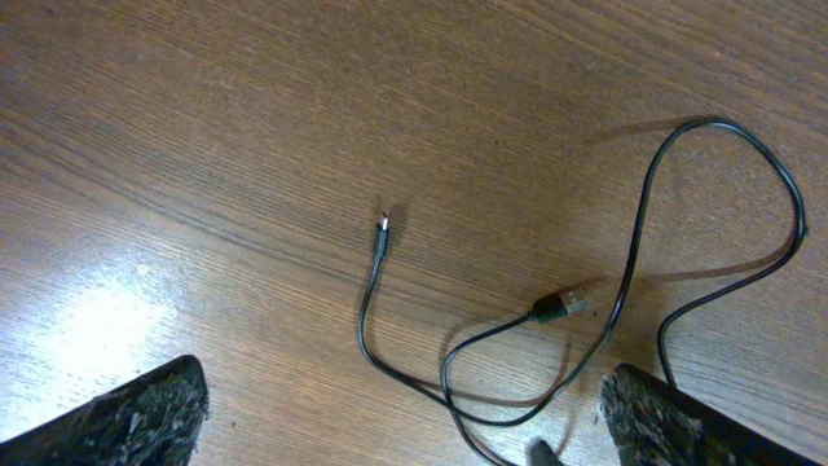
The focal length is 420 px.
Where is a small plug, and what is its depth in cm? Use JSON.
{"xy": [556, 304], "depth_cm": 24.4}
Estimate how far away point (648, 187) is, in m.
0.226
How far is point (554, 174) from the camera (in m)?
0.227
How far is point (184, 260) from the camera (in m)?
0.244
